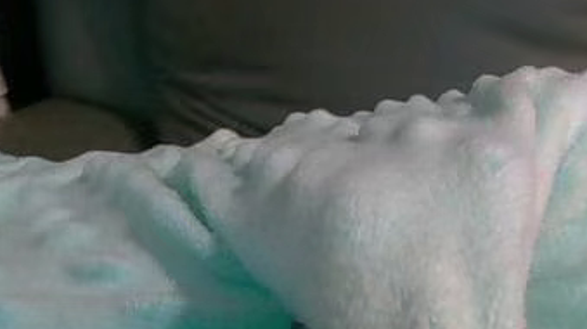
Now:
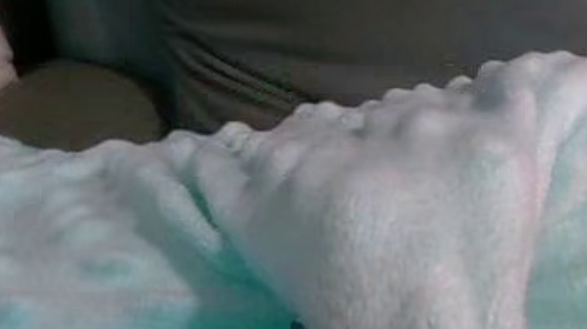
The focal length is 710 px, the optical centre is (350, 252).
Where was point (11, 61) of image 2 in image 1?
[5, 96]
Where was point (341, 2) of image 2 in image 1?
[320, 58]
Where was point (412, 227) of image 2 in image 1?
moved
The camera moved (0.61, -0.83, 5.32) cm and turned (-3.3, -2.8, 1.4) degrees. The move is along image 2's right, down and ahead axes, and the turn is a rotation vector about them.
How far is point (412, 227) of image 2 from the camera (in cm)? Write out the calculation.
Same point in image 1: it moved, so can't triangulate
Depth by eye ≈ 7.1 cm
